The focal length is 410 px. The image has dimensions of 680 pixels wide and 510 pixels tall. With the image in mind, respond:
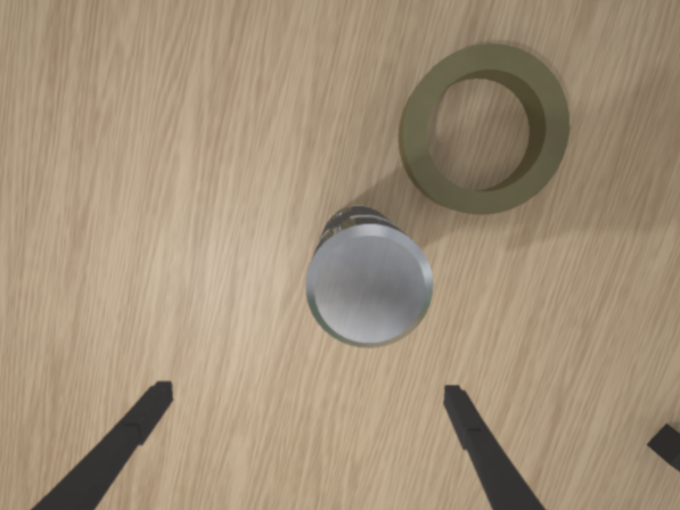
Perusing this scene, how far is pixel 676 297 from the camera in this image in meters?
0.303

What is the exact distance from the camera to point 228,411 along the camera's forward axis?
0.322 meters

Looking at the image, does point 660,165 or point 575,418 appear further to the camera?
point 575,418

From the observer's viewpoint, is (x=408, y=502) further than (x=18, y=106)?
Yes

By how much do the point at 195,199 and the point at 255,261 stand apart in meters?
0.062

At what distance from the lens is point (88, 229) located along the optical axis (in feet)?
0.973

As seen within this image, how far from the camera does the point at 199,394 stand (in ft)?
1.049

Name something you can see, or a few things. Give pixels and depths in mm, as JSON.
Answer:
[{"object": "block", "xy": [678, 451], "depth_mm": 302}, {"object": "can", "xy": [367, 280], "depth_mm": 164}]

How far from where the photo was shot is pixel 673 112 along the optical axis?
279 millimetres

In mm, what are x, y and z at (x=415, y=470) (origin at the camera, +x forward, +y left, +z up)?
(330, -60, -173)

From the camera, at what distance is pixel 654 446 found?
318 mm

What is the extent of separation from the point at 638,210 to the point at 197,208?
0.316m

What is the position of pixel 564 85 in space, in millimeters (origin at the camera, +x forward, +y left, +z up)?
(277, -153, 116)

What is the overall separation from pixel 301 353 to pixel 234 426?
0.082m

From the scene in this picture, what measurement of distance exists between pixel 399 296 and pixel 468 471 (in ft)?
0.791

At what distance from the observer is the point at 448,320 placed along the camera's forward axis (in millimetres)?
307

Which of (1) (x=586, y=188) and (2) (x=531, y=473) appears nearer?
(1) (x=586, y=188)

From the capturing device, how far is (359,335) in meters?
0.169
